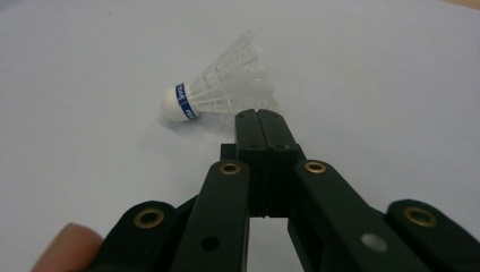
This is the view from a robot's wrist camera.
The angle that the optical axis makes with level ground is 57°.
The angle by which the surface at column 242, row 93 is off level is 51°.
